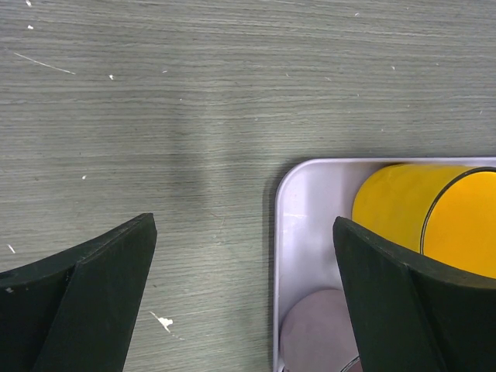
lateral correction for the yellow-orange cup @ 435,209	112 mm right
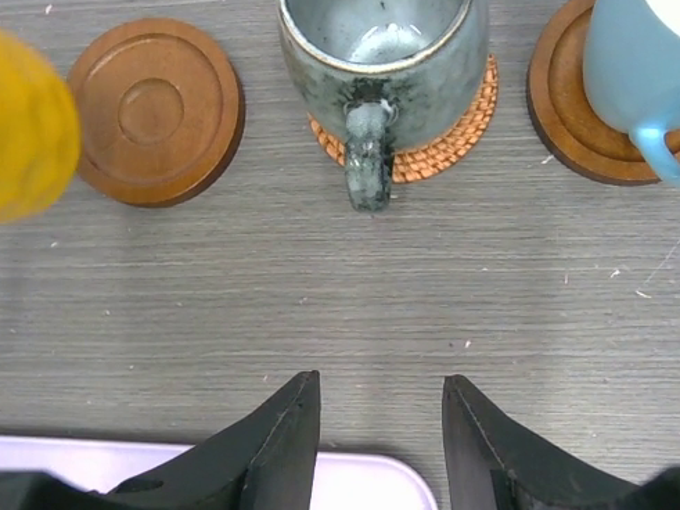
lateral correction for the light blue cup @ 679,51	106 mm right
